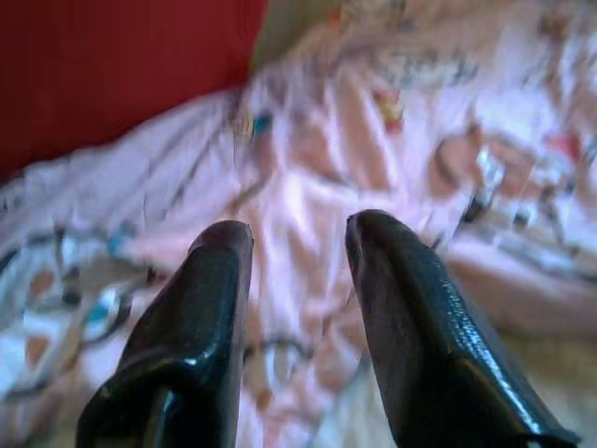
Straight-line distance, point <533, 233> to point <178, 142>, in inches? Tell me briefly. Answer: From point <533, 233> to point <178, 142> it is 18.2 inches.
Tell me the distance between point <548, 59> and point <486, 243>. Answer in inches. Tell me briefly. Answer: The vector from point <548, 59> to point <486, 243> has a length of 24.6 inches.
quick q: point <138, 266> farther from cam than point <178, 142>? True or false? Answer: False.
